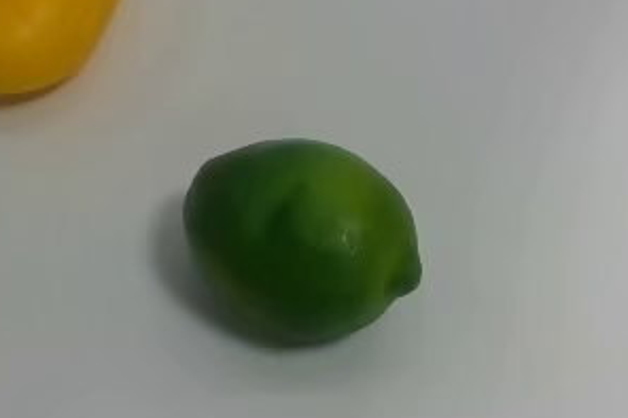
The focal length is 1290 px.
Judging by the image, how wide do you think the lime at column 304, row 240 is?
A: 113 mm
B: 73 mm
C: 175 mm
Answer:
B
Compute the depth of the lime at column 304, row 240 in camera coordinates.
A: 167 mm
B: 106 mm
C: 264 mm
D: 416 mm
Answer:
D
